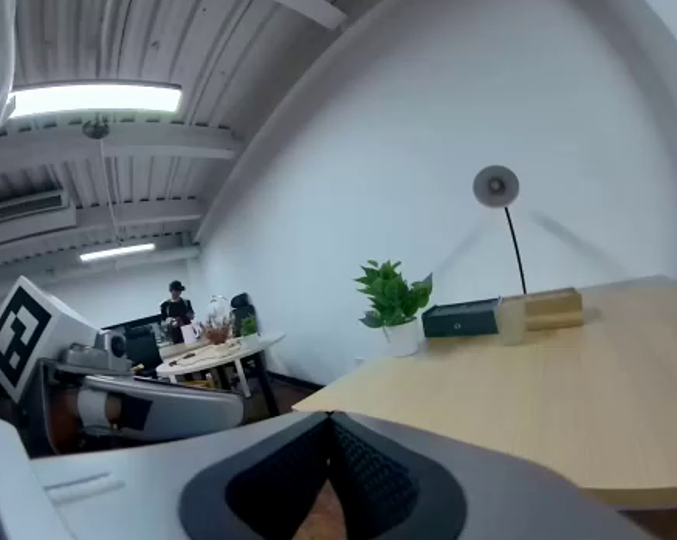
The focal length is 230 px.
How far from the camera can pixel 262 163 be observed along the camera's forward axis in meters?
2.087

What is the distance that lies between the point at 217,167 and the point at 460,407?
3.303m

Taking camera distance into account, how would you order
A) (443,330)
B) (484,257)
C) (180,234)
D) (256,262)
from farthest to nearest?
(180,234) → (256,262) → (484,257) → (443,330)

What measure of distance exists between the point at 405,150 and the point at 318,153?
67.1cm

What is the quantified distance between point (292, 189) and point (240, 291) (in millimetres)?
1616

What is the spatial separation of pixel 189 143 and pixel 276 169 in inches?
35.61

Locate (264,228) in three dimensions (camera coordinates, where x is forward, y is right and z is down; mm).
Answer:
(2212, -714, -414)

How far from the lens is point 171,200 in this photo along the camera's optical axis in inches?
118.74

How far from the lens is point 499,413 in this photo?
0.872ft

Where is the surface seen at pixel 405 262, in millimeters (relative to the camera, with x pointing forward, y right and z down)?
(1269, 365, -46)

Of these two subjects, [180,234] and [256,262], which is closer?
[256,262]

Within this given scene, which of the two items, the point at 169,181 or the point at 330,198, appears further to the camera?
the point at 169,181

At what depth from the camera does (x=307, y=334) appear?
6.578 feet

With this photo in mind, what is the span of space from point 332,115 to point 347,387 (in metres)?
1.629

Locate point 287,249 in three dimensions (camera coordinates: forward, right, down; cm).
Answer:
(201.0, -44.1, -17.9)

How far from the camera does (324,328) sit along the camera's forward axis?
1.832 metres

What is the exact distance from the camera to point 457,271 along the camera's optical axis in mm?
1072

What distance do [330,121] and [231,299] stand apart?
235.5 cm

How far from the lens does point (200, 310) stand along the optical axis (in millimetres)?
3779

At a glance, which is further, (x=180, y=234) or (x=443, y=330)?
(x=180, y=234)

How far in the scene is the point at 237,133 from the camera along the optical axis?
7.136 feet

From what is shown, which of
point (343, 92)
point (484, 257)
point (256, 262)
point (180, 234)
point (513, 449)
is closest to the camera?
point (513, 449)

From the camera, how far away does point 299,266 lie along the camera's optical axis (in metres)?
1.918
